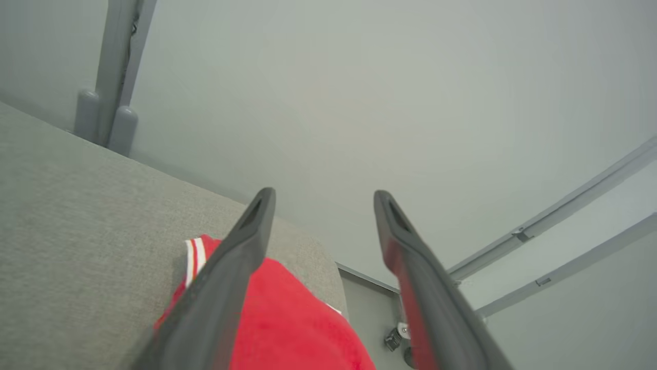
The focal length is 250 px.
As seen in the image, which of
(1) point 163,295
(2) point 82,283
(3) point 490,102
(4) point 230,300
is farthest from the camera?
(3) point 490,102

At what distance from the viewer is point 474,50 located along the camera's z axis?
1.536 feet

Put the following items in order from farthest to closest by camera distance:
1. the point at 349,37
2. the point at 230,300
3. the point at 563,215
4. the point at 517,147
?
1. the point at 563,215
2. the point at 517,147
3. the point at 349,37
4. the point at 230,300

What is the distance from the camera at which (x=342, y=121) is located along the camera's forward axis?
0.540m

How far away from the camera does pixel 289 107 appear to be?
0.515 meters

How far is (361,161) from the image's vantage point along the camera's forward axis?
23.60 inches

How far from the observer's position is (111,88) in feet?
1.573

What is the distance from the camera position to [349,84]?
1.624ft

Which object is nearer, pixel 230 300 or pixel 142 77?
pixel 230 300

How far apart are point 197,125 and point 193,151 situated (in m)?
0.068

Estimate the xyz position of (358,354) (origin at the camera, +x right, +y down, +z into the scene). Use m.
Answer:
(0.030, 0.164, 0.235)

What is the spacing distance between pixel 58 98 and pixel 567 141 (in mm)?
1133

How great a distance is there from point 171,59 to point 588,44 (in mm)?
800

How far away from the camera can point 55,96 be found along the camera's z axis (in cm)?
47.5

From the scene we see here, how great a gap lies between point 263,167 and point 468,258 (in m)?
0.738

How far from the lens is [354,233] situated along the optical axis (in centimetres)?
74.1

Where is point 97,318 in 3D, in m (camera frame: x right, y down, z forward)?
(-0.167, 0.100, 0.175)

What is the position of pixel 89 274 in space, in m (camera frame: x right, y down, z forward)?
(-0.188, 0.073, 0.191)

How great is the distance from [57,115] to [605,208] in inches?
53.68

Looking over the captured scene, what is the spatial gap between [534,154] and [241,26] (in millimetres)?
715

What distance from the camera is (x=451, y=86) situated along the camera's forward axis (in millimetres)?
506

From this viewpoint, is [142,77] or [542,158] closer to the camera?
[142,77]

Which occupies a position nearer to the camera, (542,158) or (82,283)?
(82,283)
